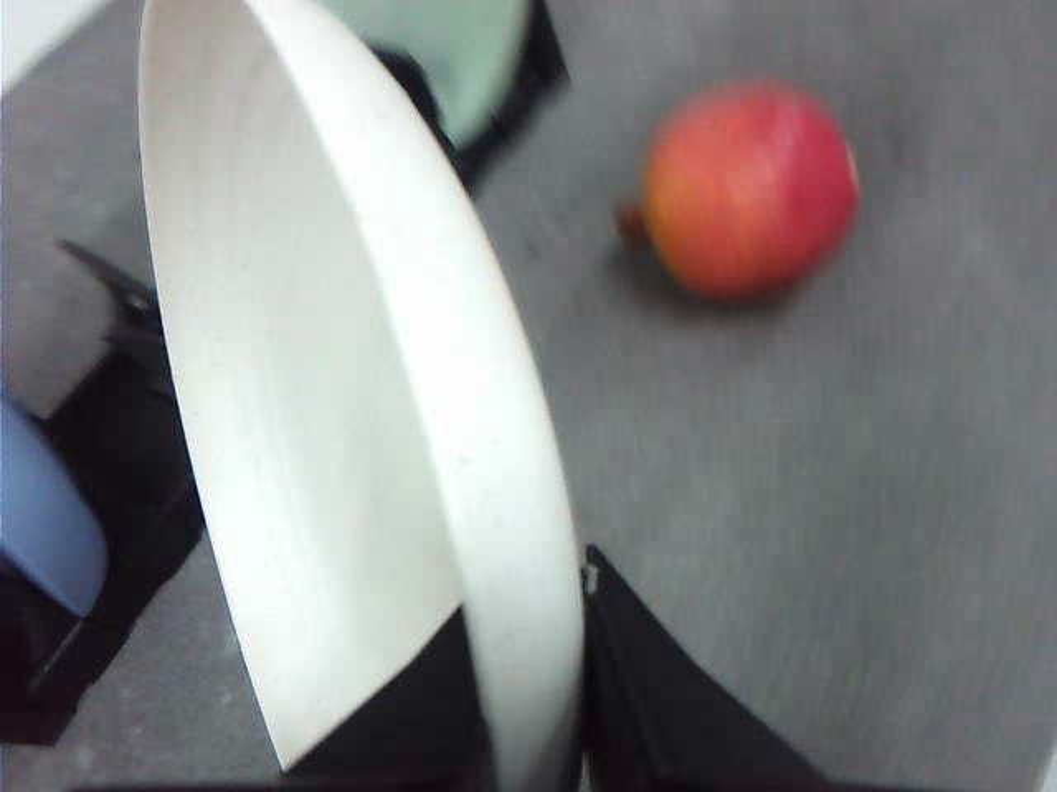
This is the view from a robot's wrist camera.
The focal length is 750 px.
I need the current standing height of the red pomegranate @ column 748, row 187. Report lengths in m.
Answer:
0.065 m.
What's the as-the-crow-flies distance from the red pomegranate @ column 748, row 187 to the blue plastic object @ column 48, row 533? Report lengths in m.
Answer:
0.266 m.
